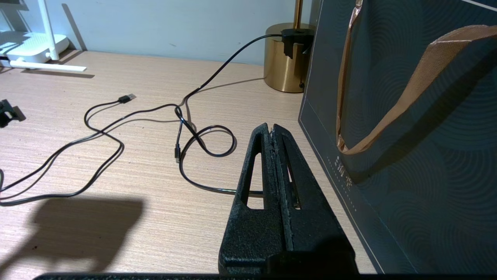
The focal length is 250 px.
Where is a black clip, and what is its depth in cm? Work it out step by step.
Location: (11, 114)
Edge pixels: (4, 99), (12, 120)
Size in pixels = √((12 − 4)² + (120 − 99)²) = 22 px
Physical size ≈ 4.1 cm
Distance from the camera = focal length × physical size ÷ size in pixels = 250 × 4.1 ÷ 22 = 46.6 cm
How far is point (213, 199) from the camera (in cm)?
33.1
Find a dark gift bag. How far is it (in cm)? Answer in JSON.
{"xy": [399, 76], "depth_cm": 20.5}
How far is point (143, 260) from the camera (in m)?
0.270
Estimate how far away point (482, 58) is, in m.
0.143
